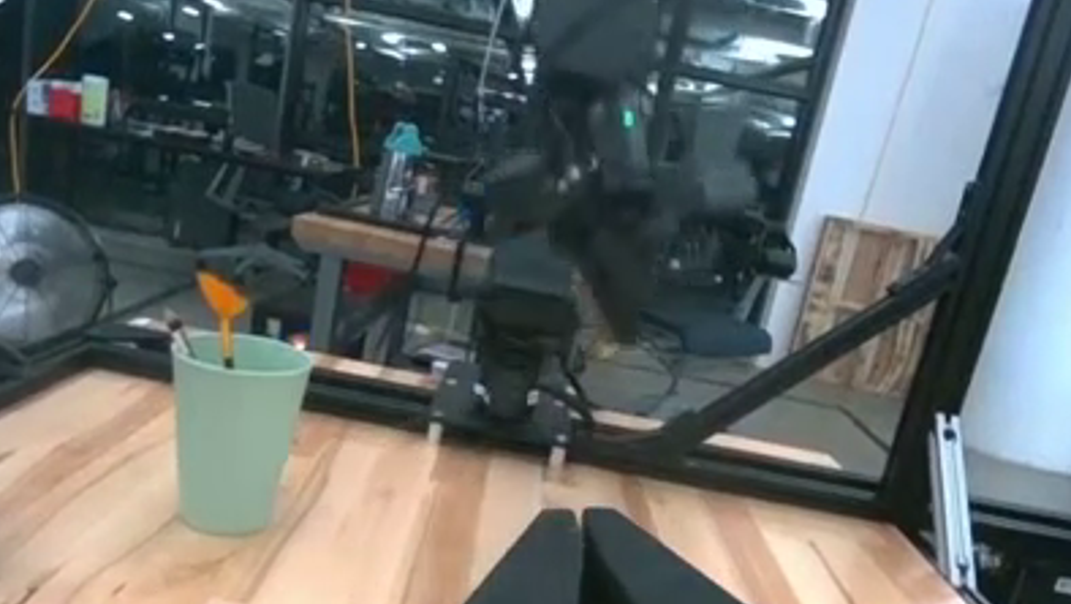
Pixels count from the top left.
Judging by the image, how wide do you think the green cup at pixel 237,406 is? About 6.6cm
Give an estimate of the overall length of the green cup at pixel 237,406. About 12.3cm
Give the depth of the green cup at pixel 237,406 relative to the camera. About 49.4cm
